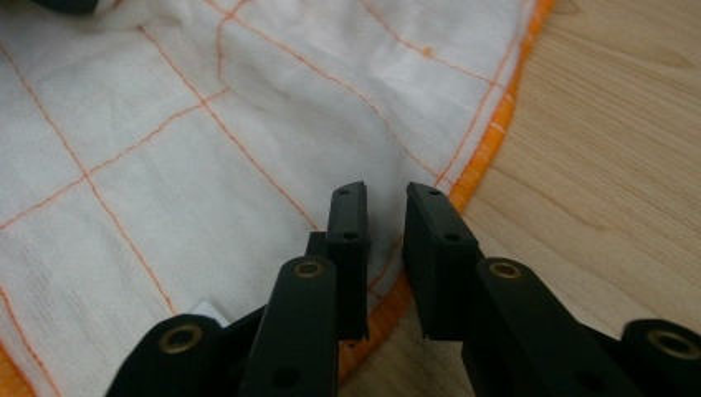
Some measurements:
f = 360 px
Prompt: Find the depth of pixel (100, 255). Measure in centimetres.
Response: I'd estimate 10.9 centimetres.

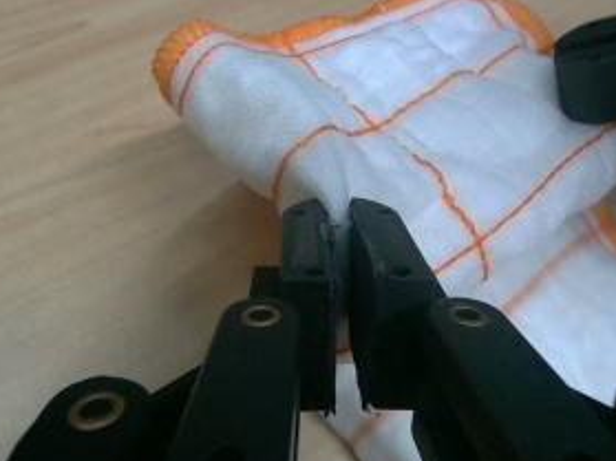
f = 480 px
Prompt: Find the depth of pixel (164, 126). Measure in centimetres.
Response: I'd estimate 17.9 centimetres.

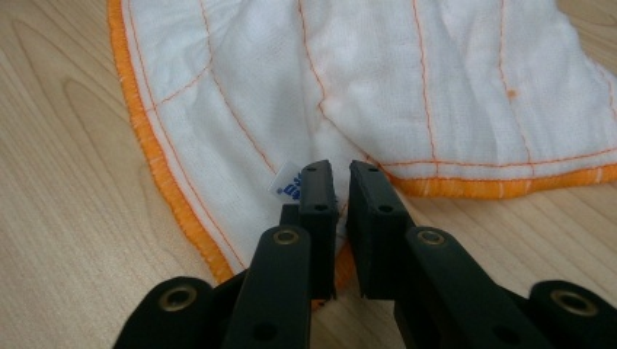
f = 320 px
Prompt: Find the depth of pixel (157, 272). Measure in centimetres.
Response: I'd estimate 10.6 centimetres.

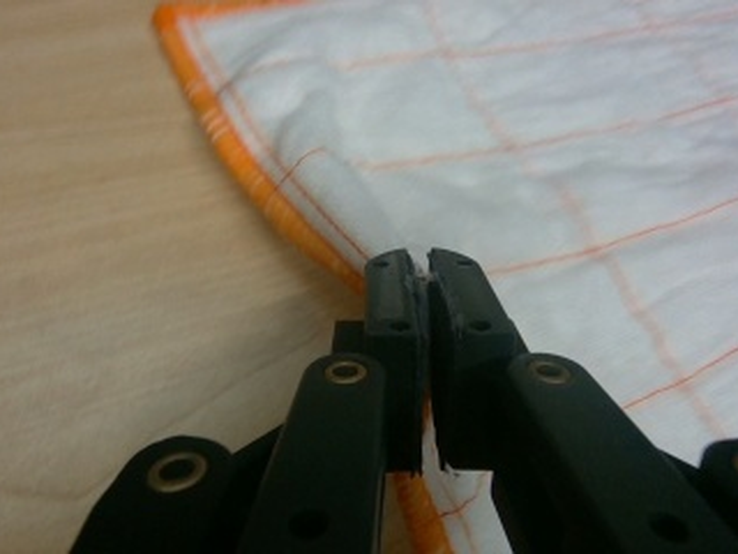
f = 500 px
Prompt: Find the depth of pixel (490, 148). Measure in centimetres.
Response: I'd estimate 16.6 centimetres.

